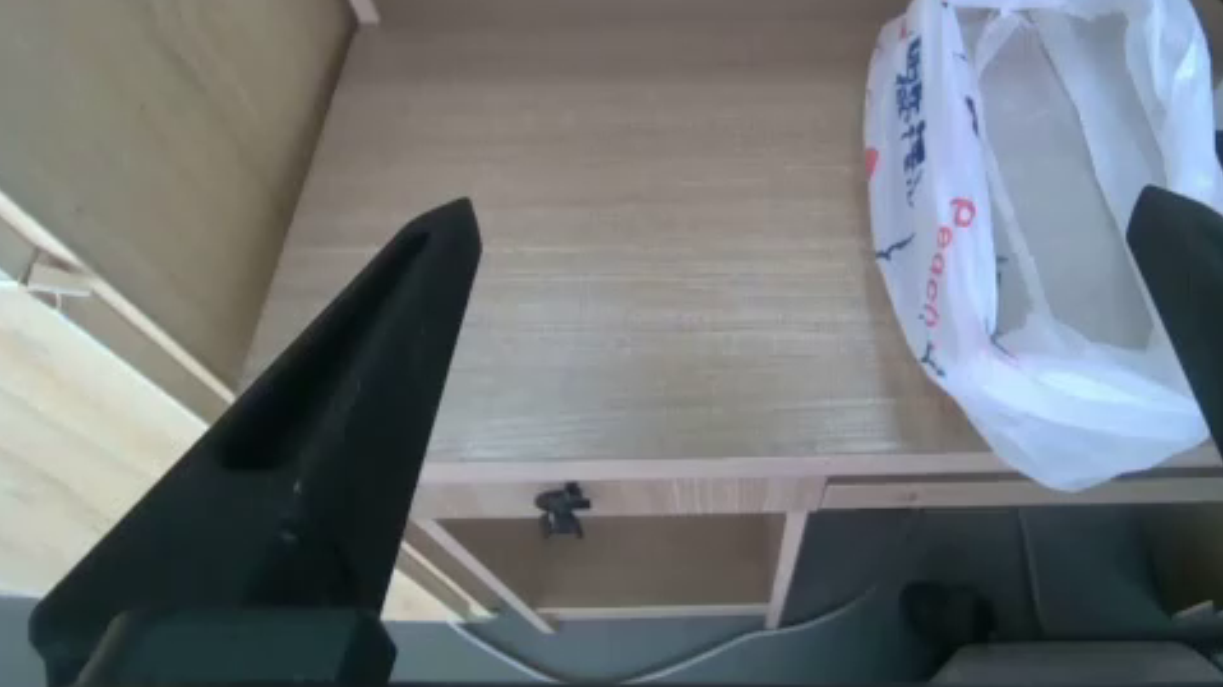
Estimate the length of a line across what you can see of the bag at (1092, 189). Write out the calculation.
Physical span ~ 18.5 cm
Edge pixels: (873, 230), (1217, 166)
Apparent span = sqrt((1217 - 873)**2 + (230 - 166)**2) = 350 px
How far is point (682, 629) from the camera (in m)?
1.046
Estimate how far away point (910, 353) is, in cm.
46.4
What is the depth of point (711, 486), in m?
0.498
